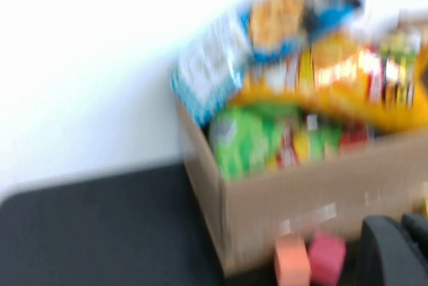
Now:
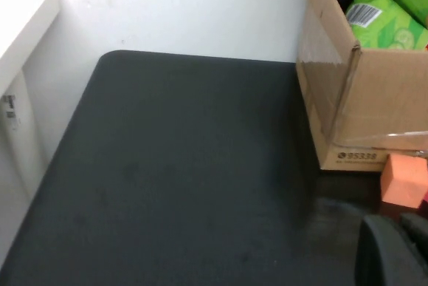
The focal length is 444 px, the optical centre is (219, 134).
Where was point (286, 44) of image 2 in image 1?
[172, 148]
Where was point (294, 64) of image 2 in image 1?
[184, 165]
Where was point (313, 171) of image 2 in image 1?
[217, 274]
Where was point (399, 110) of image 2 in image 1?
[270, 213]
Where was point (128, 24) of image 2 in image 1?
[20, 167]
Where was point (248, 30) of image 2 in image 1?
[135, 145]
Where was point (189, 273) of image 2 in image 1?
out of view
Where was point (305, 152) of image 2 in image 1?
[208, 255]
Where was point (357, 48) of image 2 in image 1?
[222, 181]
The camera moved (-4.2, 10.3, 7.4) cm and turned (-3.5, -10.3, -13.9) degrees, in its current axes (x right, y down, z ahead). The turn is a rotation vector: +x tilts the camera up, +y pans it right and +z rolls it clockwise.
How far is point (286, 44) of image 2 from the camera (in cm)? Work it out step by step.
In image 1: (172, 148)
Lens distortion: small
With the camera's turn undone = (172, 148) rotated by (3.5, 10.3, 13.9) degrees = (253, 119)
Shift in y = 119 - 44 = 75 px
Pixels from centre = 119 - 134 = -15 px
Depth = (focal length * move down - pixels from centre * move ahead) / shift = (444 * 10.3 - (-15) * 7.4) / 75 = (4573.2 - (-111)) / 75 = 4684.2 / 75 = 62.5 cm
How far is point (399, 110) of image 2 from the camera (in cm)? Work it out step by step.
In image 1: (270, 213)
Lens distortion: small
With the camera's turn undone = (270, 213) rotated by (3.5, 10.3, 13.9) degrees = (334, 208)
Shift in y = 208 - 110 = 98 px
Pixels from centre = 208 - 134 = 74 px
Depth = (focal length * move down - pixels from centre * move ahead) / shift = (444 * 10.3 - 74 * 7.4) / 98 = (4573.2 - 547.6) / 98 = 4025.6 / 98 = 41.1 cm
